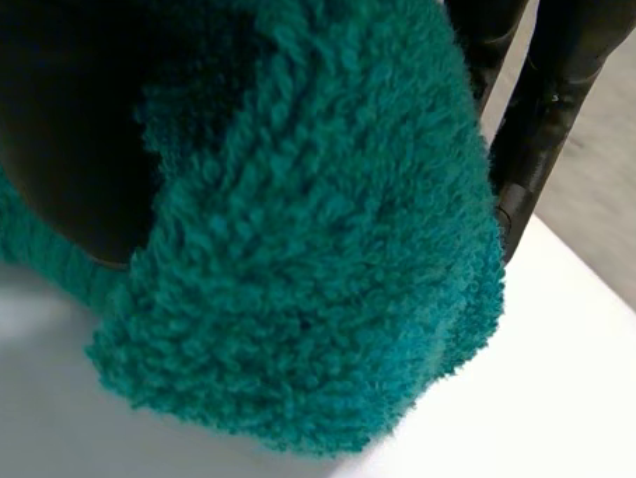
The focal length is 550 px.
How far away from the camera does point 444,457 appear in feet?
0.617

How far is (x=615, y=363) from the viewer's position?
0.379 meters

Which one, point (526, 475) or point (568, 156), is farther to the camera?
point (568, 156)

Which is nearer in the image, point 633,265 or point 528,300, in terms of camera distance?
point 528,300

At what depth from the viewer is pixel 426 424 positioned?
19.5 cm

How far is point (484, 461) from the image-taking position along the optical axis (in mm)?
200

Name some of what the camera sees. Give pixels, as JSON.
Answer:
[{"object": "green towel", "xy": [317, 213]}]

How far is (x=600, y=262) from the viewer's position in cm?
55.8

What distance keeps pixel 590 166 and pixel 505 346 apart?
34.3 cm

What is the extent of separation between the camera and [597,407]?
303 mm

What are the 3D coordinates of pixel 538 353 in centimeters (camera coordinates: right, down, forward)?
(12.2, 6.4, 30.4)

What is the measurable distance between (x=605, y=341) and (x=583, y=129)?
237 millimetres

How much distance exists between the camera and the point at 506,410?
23.6cm

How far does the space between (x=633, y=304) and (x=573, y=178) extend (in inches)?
5.49

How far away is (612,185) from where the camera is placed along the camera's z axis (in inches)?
21.34

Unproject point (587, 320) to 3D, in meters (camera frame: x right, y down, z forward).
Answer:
(0.202, 0.061, 0.412)

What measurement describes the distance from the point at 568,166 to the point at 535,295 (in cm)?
23.6

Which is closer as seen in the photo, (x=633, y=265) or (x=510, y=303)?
(x=510, y=303)
